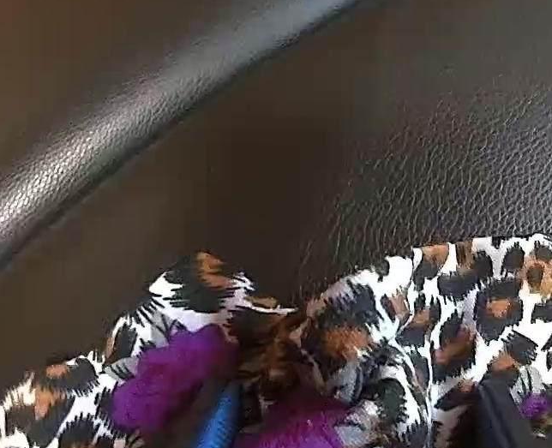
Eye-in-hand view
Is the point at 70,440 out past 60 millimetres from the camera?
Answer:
yes
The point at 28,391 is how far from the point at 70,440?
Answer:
about 15 millimetres
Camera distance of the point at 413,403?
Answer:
about 95 millimetres
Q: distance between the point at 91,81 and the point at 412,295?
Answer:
about 117 millimetres
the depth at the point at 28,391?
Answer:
about 110 millimetres
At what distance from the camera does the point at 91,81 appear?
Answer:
about 156 millimetres
